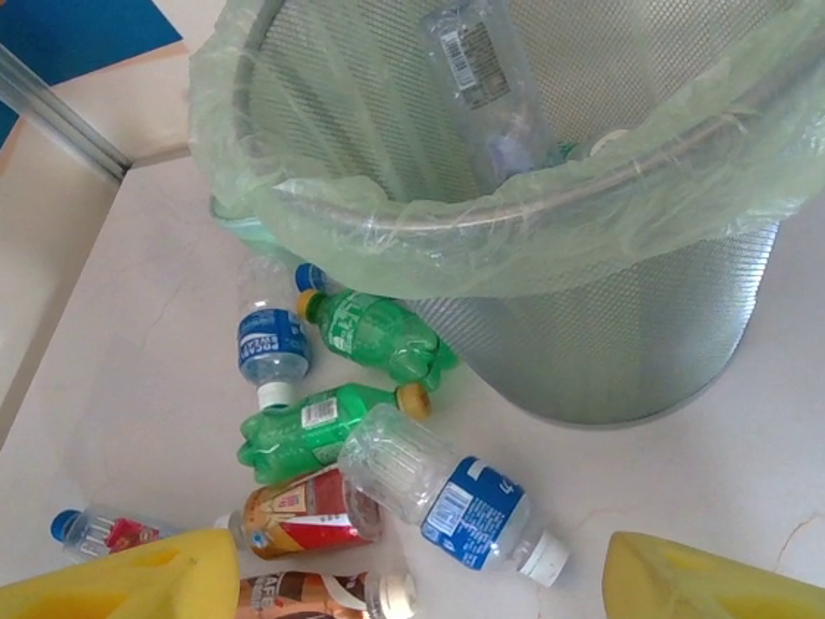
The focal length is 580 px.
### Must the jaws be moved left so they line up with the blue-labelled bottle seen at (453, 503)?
No

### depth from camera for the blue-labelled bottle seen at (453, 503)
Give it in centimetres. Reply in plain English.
From the viewpoint of this photo, the blue-labelled bottle seen at (453, 503) is 36.4 cm away.

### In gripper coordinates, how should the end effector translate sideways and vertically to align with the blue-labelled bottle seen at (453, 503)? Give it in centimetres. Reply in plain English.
To line the gripper up with the blue-labelled bottle seen at (453, 503) in its own frame, it should move 2.2 cm right and 17.6 cm down.

